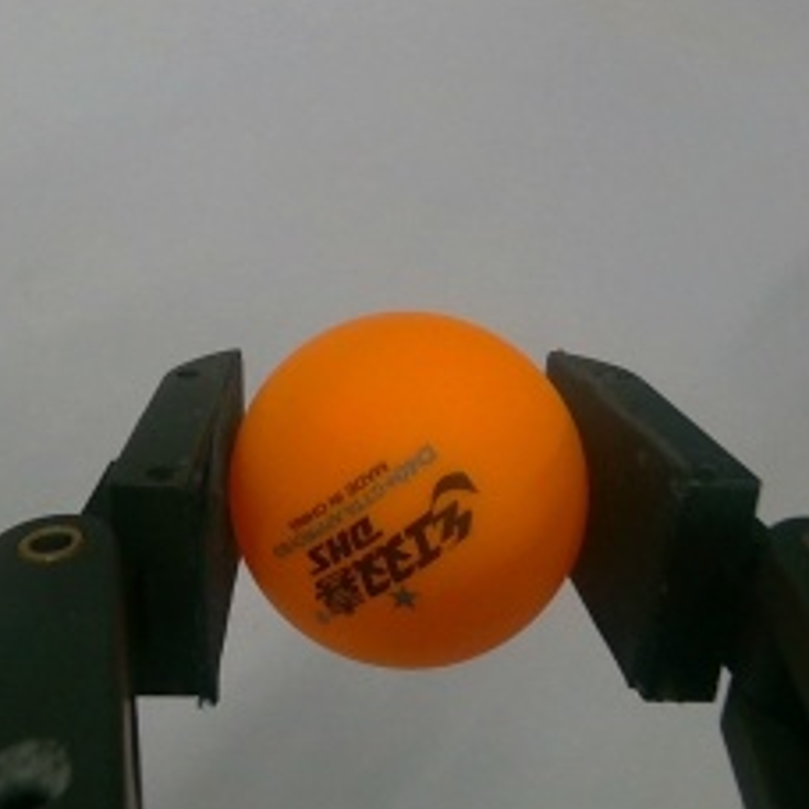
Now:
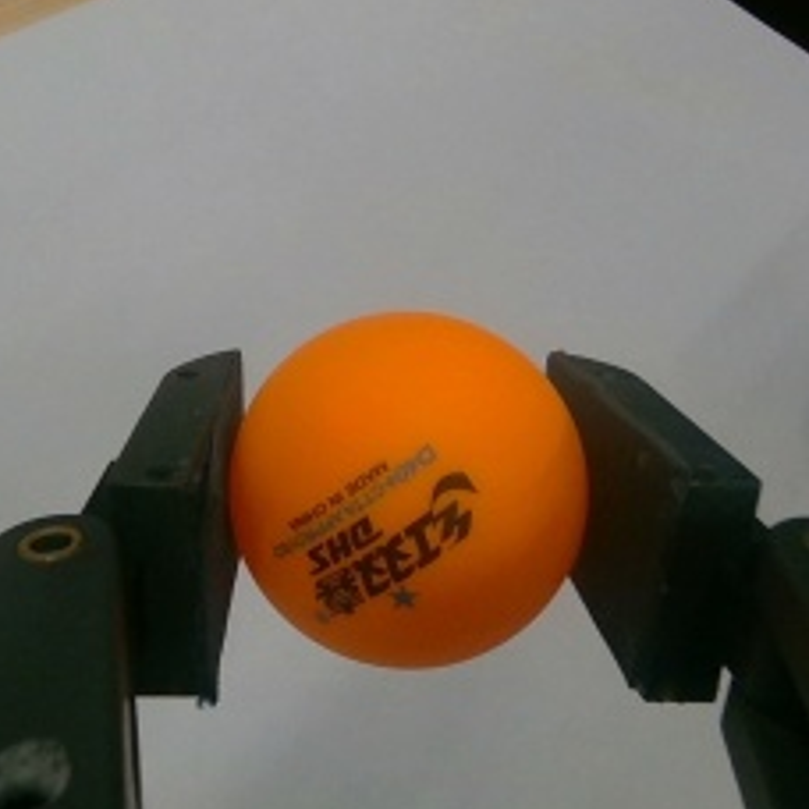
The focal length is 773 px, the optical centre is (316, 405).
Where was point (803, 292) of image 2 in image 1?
out of view
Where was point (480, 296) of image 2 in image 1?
[484, 269]
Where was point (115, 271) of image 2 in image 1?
[24, 231]
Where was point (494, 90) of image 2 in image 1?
[502, 27]
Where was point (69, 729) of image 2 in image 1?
on the gripper
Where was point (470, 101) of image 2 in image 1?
[473, 38]
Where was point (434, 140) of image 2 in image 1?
[430, 82]
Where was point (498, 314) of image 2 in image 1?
[505, 291]
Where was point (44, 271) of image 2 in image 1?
out of view
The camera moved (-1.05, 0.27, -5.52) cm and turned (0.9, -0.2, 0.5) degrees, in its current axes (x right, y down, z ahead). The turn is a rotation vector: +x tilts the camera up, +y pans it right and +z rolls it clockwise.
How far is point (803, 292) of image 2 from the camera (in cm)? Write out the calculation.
Match in image 1: out of view, so can't triangulate
Depth ~ 33.5 cm
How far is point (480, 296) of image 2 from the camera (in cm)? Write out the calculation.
Match in image 1: (484, 269)
Lens distortion: small
Without the rotation = (484, 269) rotated by (-0.9, 0.2, -0.5) degrees = (485, 280)
Disparity in y = 280 - 296 = -16 px
Pixels from centre = 280 - 405 = -125 px
Depth = (focal length * move down - pixels from centre * move ahead) / disparity = (773 * 0.27 - (-125) * (-5.52)) / (-16) = (208.71 - 690) / (-16) = -481.29 / (-16) = 30.1 cm
